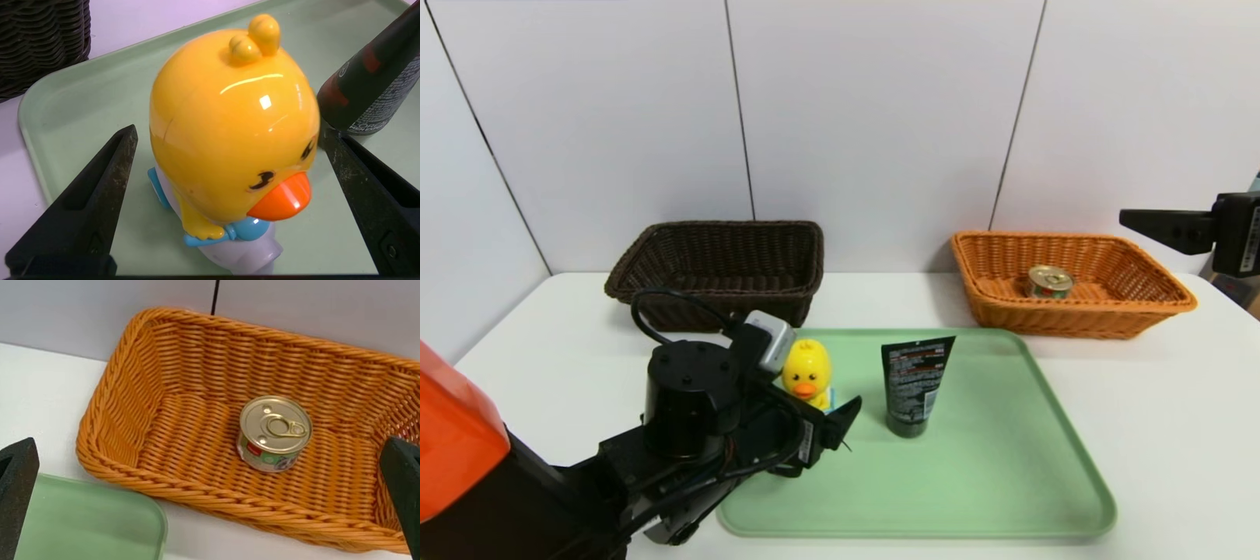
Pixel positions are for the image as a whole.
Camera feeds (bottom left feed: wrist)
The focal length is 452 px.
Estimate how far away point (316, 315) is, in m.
0.415
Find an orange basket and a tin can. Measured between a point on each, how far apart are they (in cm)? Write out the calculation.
Orange basket: at (165, 428), depth ≈ 45.0 cm
Tin can: at (274, 432), depth ≈ 41.0 cm
Difference across the image ≈ 10.0 cm
Depth difference = 45.0 − 41.0 = 4.0 cm
Total distance = √(difference across the image² + depth difference²) = √(10.0² + 4.0²) = 10.8 cm
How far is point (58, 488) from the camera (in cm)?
41.5
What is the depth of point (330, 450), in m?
0.446
